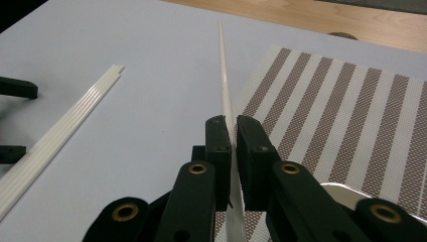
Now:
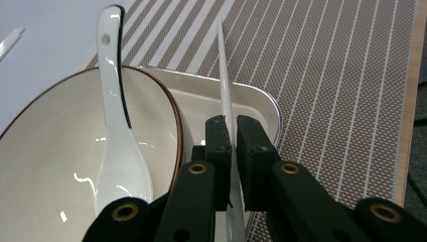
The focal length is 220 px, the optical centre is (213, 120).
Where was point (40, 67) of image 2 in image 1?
[153, 126]
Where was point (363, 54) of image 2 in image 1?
out of view
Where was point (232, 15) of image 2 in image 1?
[424, 121]
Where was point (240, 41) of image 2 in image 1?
out of view
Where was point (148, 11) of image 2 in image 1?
[294, 84]
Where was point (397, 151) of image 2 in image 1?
out of view
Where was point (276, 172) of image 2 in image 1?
on the gripper
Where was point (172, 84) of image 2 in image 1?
hidden
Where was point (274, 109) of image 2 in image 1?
out of view
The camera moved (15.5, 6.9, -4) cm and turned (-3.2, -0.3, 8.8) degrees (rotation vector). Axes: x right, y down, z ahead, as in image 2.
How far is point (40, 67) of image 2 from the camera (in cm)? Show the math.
In image 1: (153, 126)
Lens distortion: small
Without the rotation = (153, 126) rotated by (3.2, 0.3, -8.8) degrees = (155, 123)
Parallax in x = 155 - 40 = 115 px
Pixels from centre = 155 - 213 = -58 px
Depth = (focal length * move right - pixels from centre * move ahead) / parallax = (220 * 15.5 - (-58) * (-4)) / 115 = (3410 - 232) / 115 = 3178 / 115 = 27.6 cm
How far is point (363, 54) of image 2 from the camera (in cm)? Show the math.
In image 1: out of view, so can't triangulate
Depth by eye ≈ 16.4 cm
